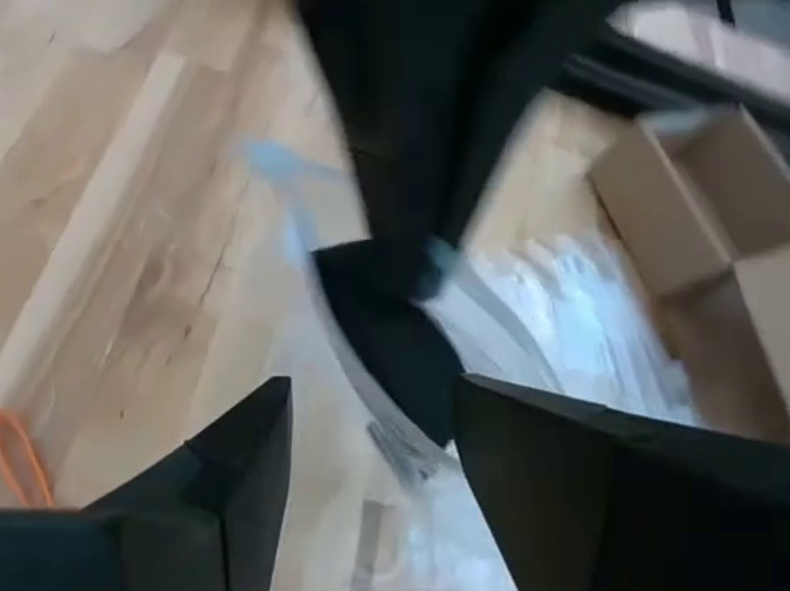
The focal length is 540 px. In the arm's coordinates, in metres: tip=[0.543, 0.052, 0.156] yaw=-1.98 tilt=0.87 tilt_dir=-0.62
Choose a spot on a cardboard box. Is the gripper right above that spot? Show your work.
Cardboard box: pixel (742, 263)
Going straight down, the gripper lands at: (263, 498)
Gap right in the picture: about 0.260 m
Gap up in the picture: about 0.129 m
Picture right, in the arm's axes = (cos(yaw), sin(yaw)) = (cos(-1.98), sin(-1.98)) = (-0.398, -0.917)
Picture up, in the arm's axes = (-sin(yaw), cos(yaw)) = (0.917, -0.398)
Move = gap right * picture right + gap up * picture up = 0.260 * (-0.398, -0.917) + 0.129 * (0.917, -0.398) = (0.015, -0.290) m
Goal = tip + move = (0.543, 0.052) + (0.015, -0.290) = (0.558, -0.238) m
Length of the move = sqrt(0.015^2 + (-0.290)^2) = 0.290 m
Lined up (within 0.02 m)? 0.290 >= 0.02, so no
